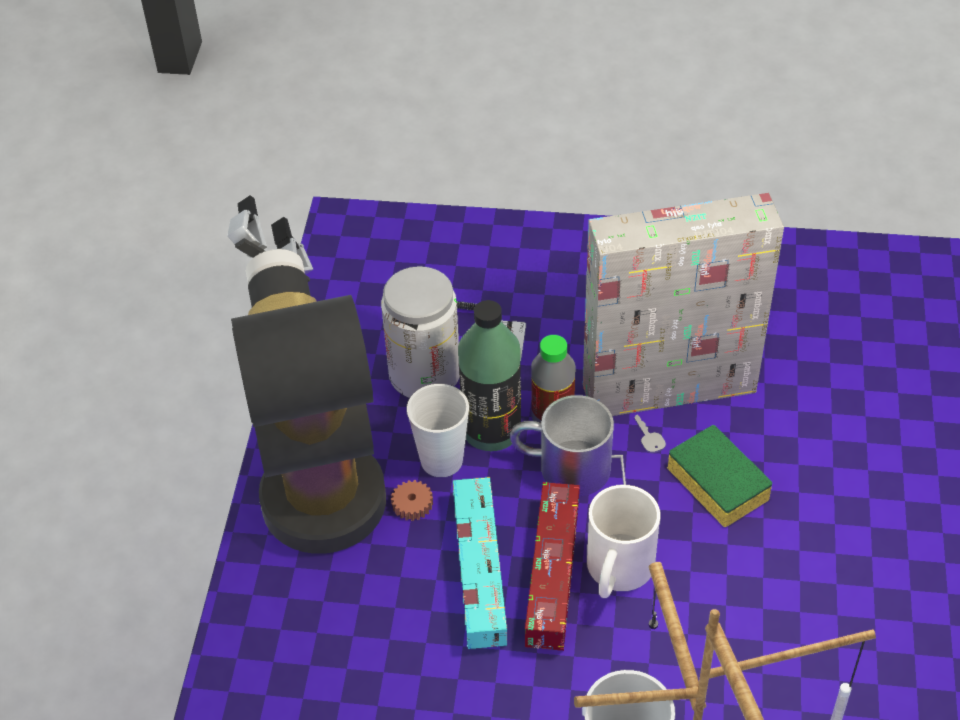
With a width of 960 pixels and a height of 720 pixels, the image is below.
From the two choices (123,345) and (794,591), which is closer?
(794,591)

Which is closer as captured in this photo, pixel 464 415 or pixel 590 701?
pixel 590 701

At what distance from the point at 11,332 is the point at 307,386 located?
1.728 metres

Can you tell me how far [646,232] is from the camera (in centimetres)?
168.7

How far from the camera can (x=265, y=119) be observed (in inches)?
134.91

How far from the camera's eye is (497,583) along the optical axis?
1699 mm

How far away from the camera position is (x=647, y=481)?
5.980 ft

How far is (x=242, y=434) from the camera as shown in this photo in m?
2.874

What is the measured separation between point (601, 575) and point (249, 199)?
59.4cm

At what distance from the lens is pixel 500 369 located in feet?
5.733

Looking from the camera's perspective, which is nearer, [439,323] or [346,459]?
[346,459]

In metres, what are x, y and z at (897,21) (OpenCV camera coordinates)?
(0.939, -0.761, 3.586)

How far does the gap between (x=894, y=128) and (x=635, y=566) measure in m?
1.939

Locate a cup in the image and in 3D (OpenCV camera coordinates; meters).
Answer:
(439, 416), at (-0.046, 0.065, 1.829)

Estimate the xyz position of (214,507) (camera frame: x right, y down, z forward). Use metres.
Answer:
(-0.462, 0.257, 2.772)

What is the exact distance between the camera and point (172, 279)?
3128 mm

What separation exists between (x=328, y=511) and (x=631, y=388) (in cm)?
38.0

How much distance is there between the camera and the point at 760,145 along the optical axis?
333.3 cm
